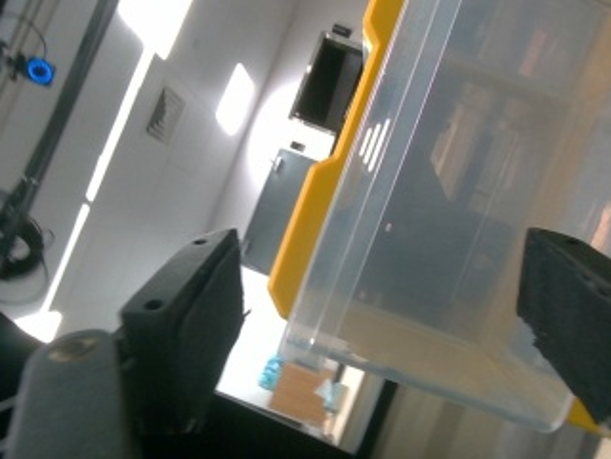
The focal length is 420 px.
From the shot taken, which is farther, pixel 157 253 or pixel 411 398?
pixel 157 253

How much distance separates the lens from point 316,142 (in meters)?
3.292

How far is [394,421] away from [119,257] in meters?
2.394

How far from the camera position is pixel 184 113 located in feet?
10.241

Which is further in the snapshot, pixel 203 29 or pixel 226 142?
pixel 226 142

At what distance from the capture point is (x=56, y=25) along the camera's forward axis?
1933mm

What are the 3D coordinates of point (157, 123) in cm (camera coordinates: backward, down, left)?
(-288.3, -71.5, 99.0)

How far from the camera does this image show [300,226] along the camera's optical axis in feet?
0.611

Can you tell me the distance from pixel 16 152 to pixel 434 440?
6.924 feet

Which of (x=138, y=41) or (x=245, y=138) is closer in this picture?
(x=138, y=41)

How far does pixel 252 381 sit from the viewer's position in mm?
3342

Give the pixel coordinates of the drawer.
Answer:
(510, 218)

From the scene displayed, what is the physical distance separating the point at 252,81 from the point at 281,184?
3.496 ft

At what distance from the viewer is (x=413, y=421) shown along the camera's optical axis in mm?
1223

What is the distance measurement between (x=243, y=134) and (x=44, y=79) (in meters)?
2.501

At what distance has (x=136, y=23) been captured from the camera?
7.800 feet

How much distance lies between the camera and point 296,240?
18.7 centimetres

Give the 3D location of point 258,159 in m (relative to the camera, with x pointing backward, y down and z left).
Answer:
(-3.704, -0.614, 0.403)
